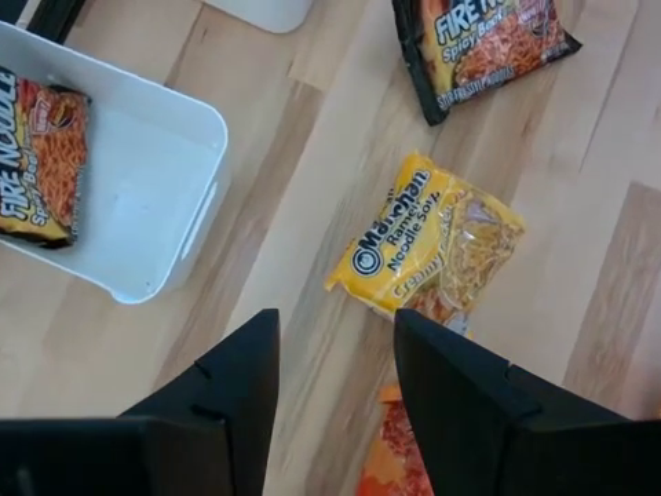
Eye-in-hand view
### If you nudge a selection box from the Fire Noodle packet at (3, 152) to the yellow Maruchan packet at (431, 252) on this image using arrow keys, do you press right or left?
Right.

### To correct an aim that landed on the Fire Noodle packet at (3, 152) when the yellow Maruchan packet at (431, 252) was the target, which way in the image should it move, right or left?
Right.

